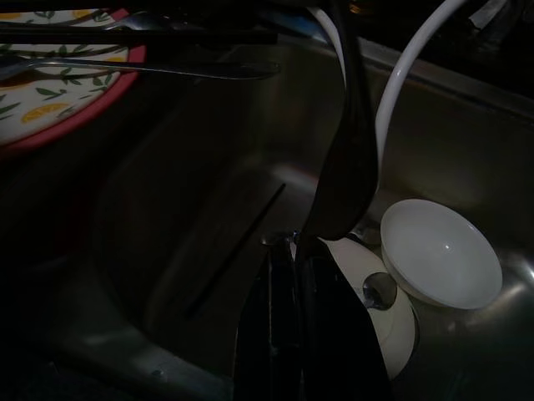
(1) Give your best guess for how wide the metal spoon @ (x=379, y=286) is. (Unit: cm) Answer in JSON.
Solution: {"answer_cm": 3.7}
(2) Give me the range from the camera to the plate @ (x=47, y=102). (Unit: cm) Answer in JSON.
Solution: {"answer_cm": 16.2}
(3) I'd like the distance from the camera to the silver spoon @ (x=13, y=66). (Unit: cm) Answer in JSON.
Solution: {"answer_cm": 17.0}
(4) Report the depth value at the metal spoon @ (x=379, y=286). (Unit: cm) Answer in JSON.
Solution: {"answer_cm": 35.7}
